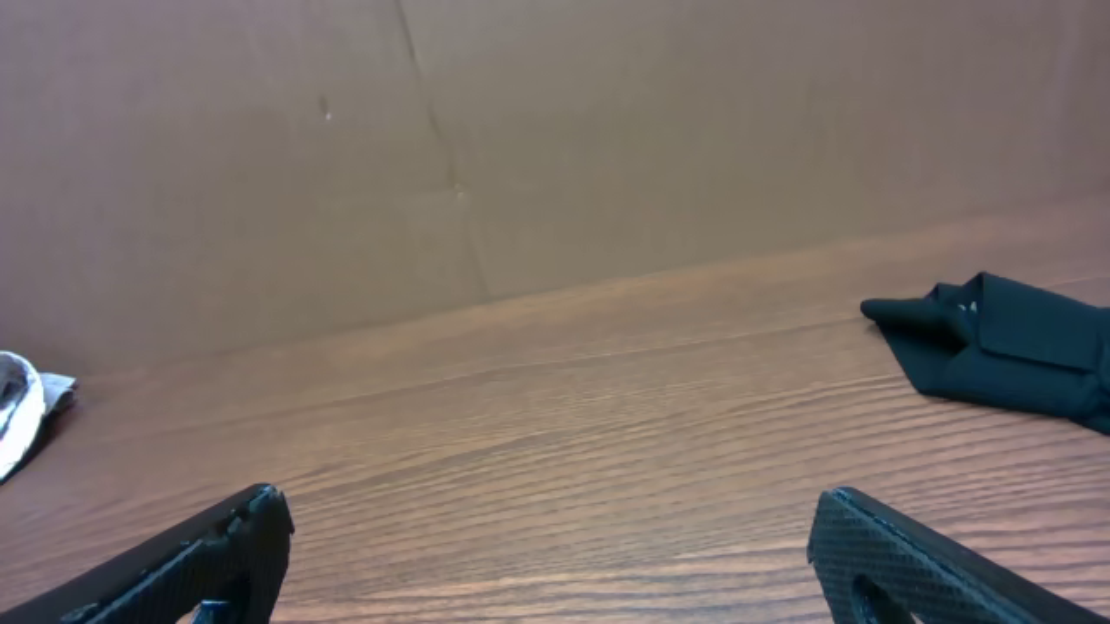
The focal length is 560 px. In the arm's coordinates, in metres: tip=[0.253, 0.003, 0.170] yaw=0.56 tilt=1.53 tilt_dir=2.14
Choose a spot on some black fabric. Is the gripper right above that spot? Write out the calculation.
Black fabric: at (996, 344)
Where the gripper would land: below the image
Error right in the image ~ 0.248 m
Error up in the image ~ 0.233 m
Image right, in the arm's axes = (cos(yaw), sin(yaw)) = (cos(0.56), sin(0.56)) = (0.847, 0.531)
Image up, in the arm's axes = (-sin(yaw), cos(yaw)) = (-0.531, 0.847)
Move = error right * image right + error up * image up = 0.248 * (0.847, 0.531) + 0.233 * (-0.531, 0.847) = (0.086, 0.329) m
Goal = tip + move = (0.253, 0.003) + (0.086, 0.329) = (0.339, 0.332) m
Distance to move = sqrt(0.086**2 + 0.329**2) = 0.340 m
Lined up (within 0.02 m)? 0.340 >= 0.02, so no
